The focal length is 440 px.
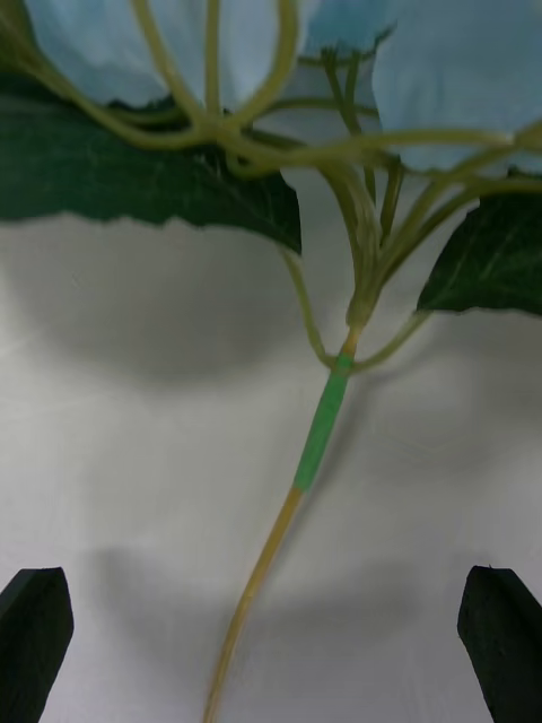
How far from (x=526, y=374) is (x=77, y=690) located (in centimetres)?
15.2

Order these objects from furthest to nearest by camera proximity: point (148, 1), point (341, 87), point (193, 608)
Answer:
point (193, 608)
point (341, 87)
point (148, 1)

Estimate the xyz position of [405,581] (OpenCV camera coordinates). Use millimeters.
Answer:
(37, 60, 119)

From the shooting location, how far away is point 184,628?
4.82 inches

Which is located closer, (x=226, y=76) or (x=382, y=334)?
(x=226, y=76)

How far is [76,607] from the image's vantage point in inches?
4.79

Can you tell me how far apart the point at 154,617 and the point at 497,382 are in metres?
0.11

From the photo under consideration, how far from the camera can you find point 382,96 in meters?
0.07

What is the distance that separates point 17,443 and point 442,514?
112 millimetres

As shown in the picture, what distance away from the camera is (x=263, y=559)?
0.12 meters

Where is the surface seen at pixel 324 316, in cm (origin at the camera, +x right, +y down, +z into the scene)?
(1.3, -1.1, 10.7)

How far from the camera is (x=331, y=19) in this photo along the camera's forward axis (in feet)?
0.20

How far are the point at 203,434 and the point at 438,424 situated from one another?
59 mm

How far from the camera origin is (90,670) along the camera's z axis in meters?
0.12

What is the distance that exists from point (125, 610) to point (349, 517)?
2.64 inches

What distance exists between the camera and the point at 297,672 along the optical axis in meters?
0.12

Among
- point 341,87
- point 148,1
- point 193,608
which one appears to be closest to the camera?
point 148,1

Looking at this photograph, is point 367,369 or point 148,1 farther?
point 367,369

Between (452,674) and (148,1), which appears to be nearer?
(148,1)

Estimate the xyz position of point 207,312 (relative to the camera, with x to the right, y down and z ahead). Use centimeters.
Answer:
(-1.5, -1.2, 10.7)

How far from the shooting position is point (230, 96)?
0.176 feet

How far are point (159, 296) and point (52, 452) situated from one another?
0.05m

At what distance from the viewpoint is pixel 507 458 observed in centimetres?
11.3
